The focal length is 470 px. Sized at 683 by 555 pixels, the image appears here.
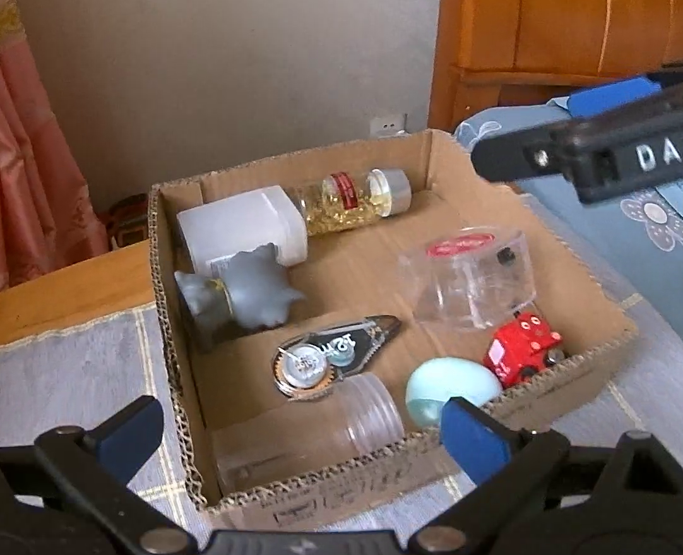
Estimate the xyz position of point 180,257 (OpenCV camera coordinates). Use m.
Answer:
(-0.125, -0.016, 0.351)

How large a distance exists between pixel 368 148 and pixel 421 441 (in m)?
0.260

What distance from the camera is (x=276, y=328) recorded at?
303 millimetres

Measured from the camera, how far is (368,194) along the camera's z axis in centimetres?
39.3

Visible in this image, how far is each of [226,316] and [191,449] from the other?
105 millimetres

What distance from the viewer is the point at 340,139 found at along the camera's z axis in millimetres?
993

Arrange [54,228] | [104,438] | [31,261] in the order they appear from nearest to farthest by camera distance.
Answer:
1. [104,438]
2. [31,261]
3. [54,228]

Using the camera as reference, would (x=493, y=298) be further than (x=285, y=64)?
No

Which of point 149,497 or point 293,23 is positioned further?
point 293,23

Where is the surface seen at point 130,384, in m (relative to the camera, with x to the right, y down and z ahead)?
(-0.139, 0.071, 0.285)

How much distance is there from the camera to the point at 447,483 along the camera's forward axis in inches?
9.90

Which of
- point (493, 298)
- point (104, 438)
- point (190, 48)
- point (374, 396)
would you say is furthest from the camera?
point (190, 48)

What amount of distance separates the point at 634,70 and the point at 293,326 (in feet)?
3.400

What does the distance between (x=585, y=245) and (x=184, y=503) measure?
0.401 metres

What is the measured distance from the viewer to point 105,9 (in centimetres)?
63.0

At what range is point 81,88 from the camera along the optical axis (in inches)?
27.87

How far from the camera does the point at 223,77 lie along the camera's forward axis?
80.7cm

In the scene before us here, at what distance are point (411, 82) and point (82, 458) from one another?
1.008 metres

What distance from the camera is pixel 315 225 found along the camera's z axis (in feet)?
1.199

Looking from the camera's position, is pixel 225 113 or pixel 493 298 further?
pixel 225 113

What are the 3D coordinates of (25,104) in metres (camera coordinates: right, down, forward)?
(-0.424, -0.242, 0.504)

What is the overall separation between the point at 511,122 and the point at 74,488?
2.782 ft

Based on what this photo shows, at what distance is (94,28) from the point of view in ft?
2.113
